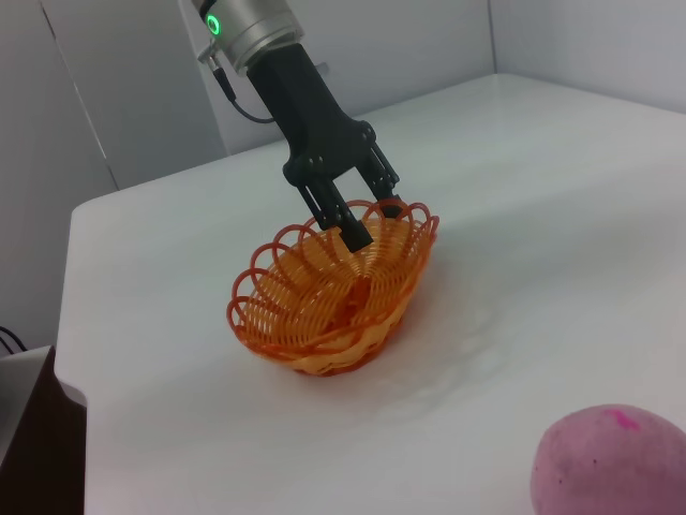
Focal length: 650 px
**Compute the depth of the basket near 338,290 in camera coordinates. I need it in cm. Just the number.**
43.7

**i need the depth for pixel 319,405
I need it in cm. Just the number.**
35.9

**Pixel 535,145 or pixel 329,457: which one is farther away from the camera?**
pixel 535,145

